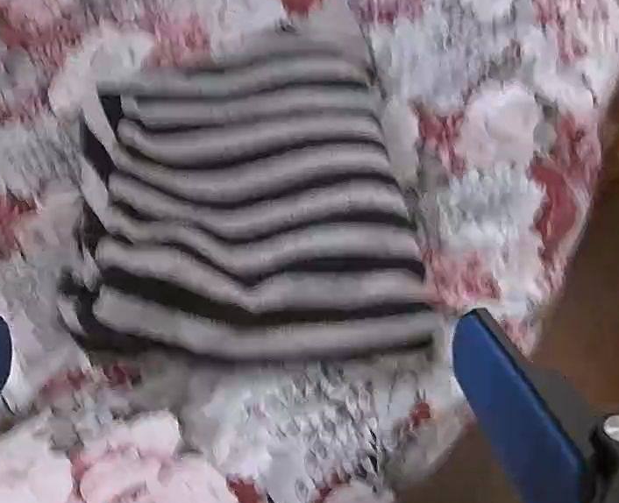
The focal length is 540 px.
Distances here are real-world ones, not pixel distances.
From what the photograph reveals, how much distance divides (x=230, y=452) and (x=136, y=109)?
0.225 metres

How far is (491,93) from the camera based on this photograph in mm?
373

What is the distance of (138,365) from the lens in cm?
27.5

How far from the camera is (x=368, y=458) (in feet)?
0.814

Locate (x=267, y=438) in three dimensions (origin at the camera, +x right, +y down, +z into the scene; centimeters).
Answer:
(-1.7, 8.6, 23.5)

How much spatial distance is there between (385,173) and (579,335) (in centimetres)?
97.8

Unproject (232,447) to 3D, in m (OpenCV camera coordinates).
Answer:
(-0.031, 0.088, 0.228)

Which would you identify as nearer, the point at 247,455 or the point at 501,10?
the point at 247,455

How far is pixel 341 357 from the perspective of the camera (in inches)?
10.51

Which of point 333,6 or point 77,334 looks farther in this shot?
point 333,6

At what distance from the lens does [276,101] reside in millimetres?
337

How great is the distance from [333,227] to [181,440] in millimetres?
142

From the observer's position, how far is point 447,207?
0.359m

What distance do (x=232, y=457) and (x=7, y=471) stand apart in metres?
0.102

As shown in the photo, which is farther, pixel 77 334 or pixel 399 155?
pixel 399 155

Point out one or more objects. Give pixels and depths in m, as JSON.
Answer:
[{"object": "garment", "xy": [247, 222], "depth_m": 0.297}]

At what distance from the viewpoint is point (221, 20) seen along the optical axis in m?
0.411

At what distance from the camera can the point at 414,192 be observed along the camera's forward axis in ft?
1.198
